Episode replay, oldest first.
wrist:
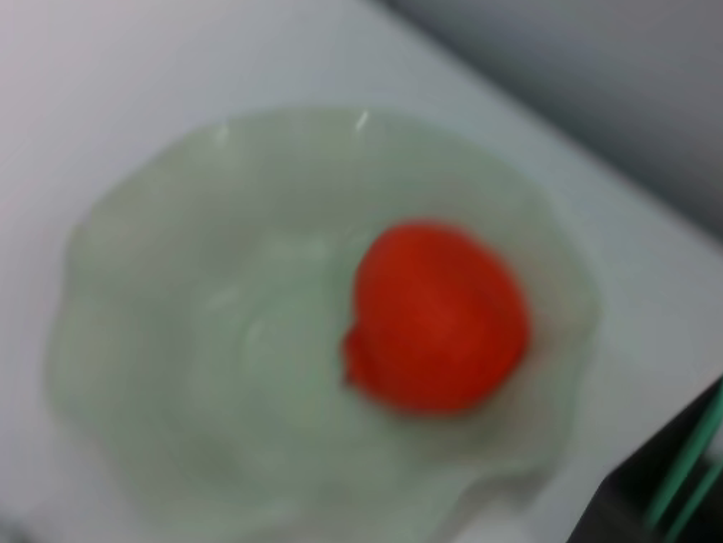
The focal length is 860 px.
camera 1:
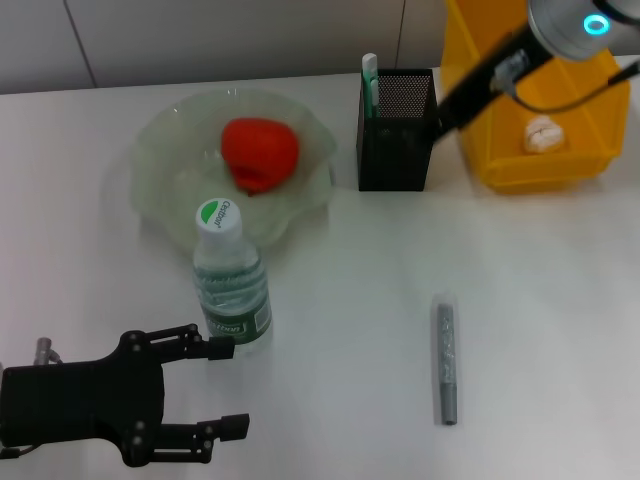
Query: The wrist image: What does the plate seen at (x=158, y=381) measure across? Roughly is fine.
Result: Just about 0.21 m.
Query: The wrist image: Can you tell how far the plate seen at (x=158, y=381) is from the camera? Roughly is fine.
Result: 0.37 m.
